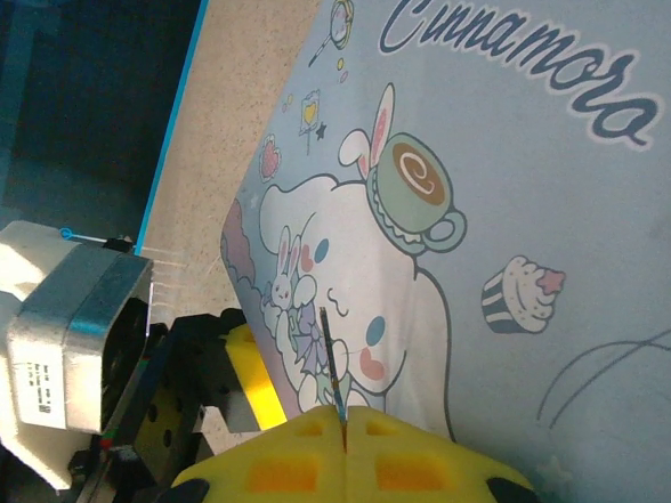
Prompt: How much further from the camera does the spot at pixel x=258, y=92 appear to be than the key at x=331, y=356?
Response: Approximately 274 mm.

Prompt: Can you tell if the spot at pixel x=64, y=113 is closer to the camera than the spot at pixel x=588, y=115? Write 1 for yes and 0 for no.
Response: 0

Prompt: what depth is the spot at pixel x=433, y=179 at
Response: The depth is 100 mm.

